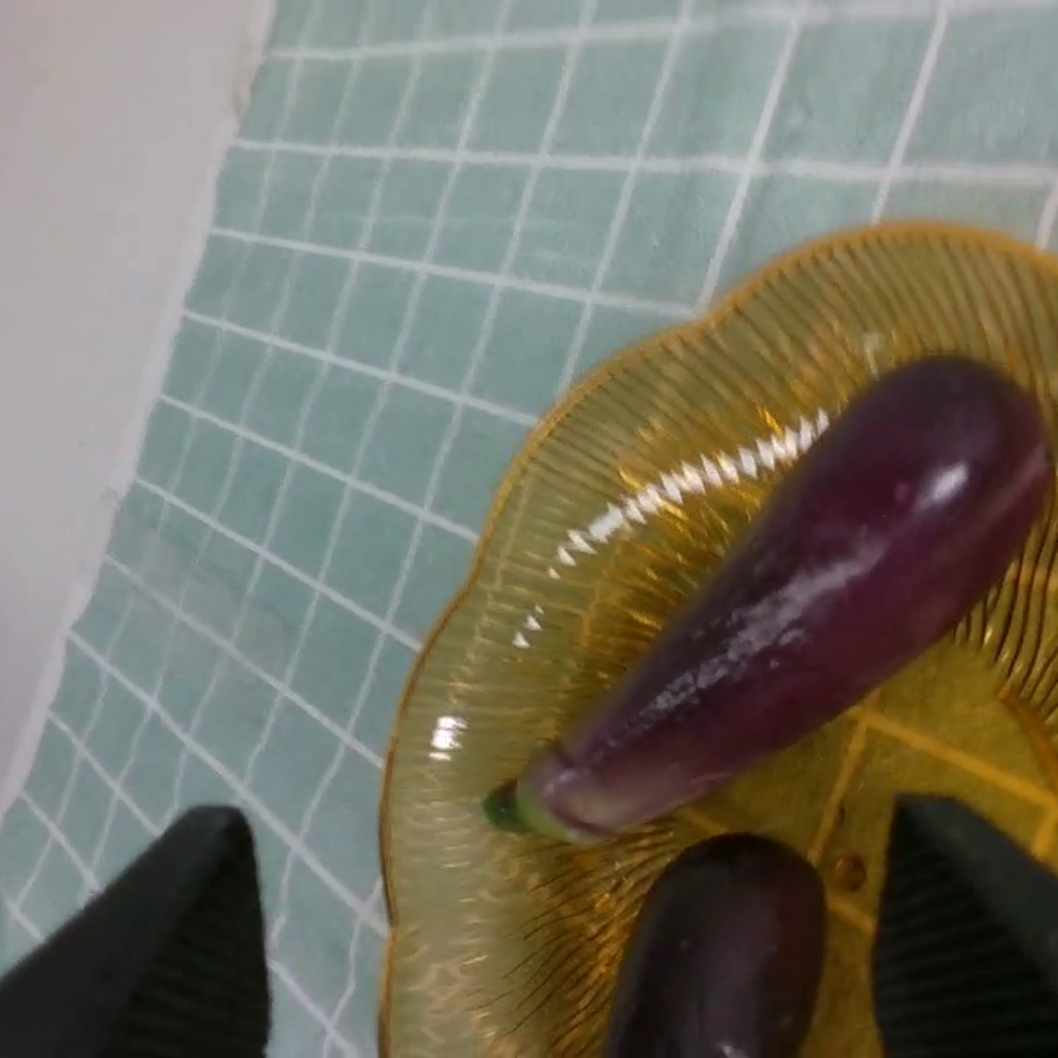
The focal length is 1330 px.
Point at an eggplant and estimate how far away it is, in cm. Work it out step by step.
Position in the image: (876, 548)
Edge pixels: (718, 570), (859, 699)
Size in the image = √((859 - 718)² + (699 - 570)²) = 191 px
Actual size ≈ 3.8 cm
Depth = focal length × actual size / size in the image = 1330 × 3.8 / 191 = 26.5 cm
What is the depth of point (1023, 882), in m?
0.097
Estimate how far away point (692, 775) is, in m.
0.291
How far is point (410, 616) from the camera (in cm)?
43.2
